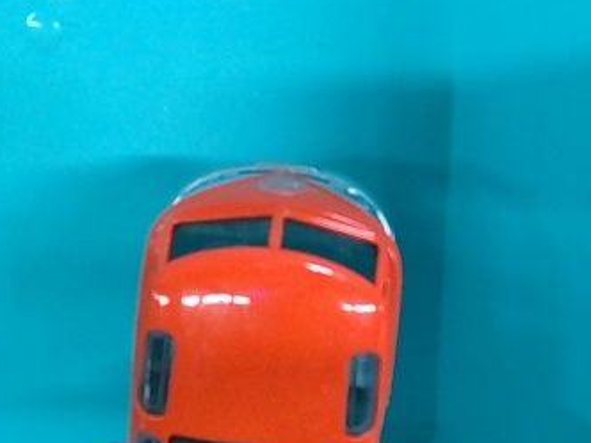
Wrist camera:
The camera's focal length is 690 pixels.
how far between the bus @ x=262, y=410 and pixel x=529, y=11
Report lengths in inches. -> ~4.4 inches
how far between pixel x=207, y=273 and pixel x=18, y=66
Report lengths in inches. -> ~3.9 inches
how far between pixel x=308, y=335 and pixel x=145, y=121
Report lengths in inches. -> ~3.9 inches
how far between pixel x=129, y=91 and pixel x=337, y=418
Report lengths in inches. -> ~4.3 inches
